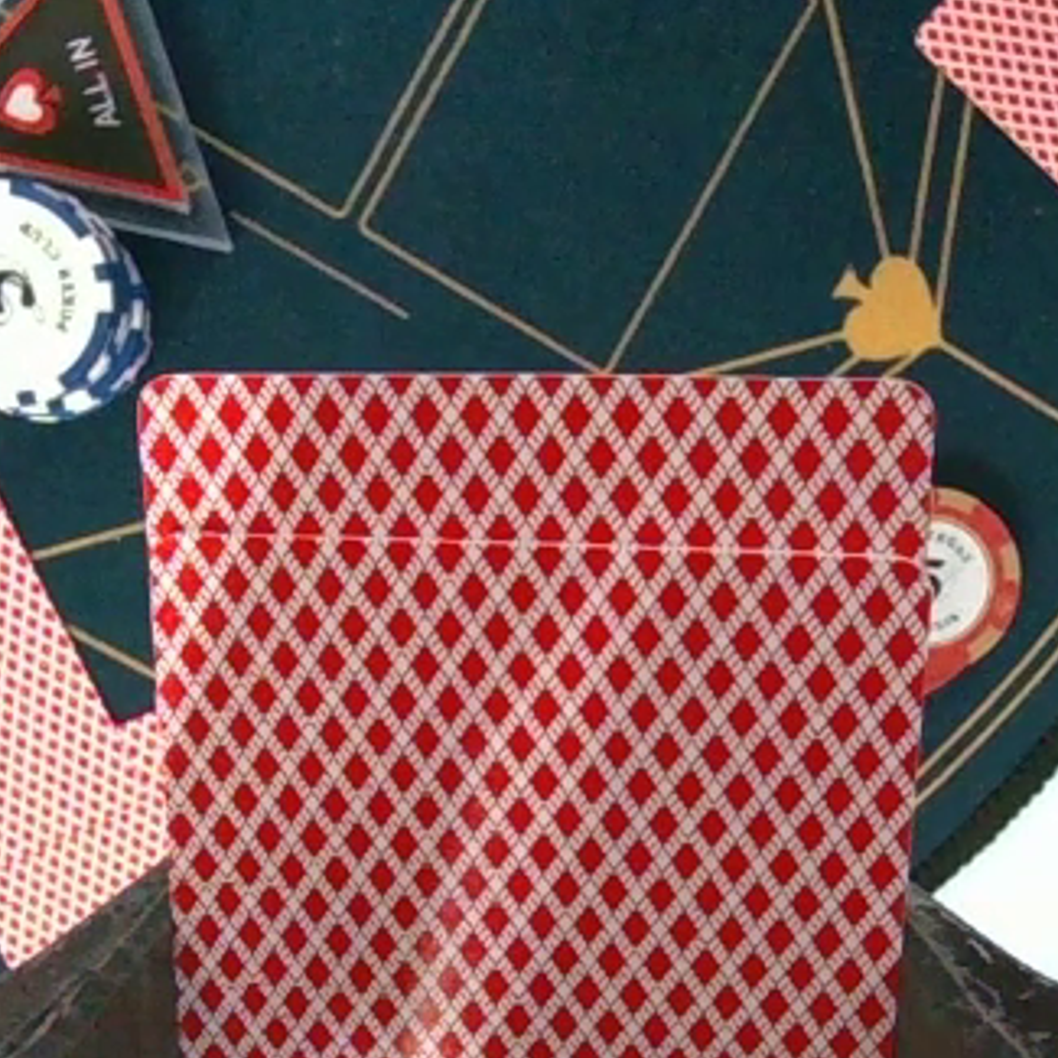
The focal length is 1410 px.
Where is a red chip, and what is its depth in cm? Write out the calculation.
Position in the image: (965, 542)
Edges: (971, 666), (975, 500)
Apparent size = √((975 − 971)² + (666 − 500)²) = 166 px
True size ≈ 3.5 cm
Distance from the camera = focal length × true size / apparent size = 1410 × 3.5 / 166 = 29.7 cm
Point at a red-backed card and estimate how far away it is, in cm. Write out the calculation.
Position in the image: (545, 620)
Edges: (178, 930), (898, 941)
Apparent size = √((898 − 178)² + (941 − 930)²) = 720 px
True size ≈ 6.2 cm
Distance from the camera = focal length × true size / apparent size = 1410 × 6.2 / 720 = 12.1 cm
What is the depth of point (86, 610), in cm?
29.5
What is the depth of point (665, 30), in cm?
28.6
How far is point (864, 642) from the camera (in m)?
0.108
